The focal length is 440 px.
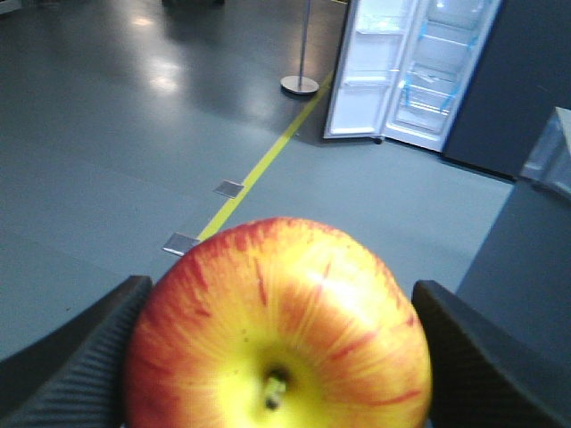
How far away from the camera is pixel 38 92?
106.49 inches

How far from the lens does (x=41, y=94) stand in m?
2.680

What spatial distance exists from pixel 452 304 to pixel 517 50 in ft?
7.984

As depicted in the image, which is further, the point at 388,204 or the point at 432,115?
the point at 432,115

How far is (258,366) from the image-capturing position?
95 mm

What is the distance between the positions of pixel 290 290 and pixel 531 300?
0.920 meters

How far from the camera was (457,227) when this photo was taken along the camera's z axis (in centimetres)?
212.5

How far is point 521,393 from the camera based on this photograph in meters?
0.072

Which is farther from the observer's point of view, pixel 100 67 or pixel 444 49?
pixel 100 67

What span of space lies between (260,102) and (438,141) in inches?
45.53

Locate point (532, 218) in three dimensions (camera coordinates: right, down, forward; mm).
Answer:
(547, 43, 979)

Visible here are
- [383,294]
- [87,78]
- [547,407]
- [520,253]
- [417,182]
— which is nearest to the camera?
[547,407]

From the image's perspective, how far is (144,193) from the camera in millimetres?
2052

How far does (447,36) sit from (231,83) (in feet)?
4.734

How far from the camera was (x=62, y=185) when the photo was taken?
2.034 metres

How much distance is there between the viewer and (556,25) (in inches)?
80.22

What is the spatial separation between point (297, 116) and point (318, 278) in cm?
281.6

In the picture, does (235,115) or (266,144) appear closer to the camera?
(266,144)

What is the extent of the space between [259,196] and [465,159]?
1.250 metres

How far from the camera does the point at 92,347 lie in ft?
0.273

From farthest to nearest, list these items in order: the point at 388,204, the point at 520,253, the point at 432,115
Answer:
the point at 432,115 → the point at 388,204 → the point at 520,253

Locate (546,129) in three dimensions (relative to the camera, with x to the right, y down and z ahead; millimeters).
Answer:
(636, -169, 1077)

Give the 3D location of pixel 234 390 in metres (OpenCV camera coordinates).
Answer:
(-0.010, 0.040, 0.092)
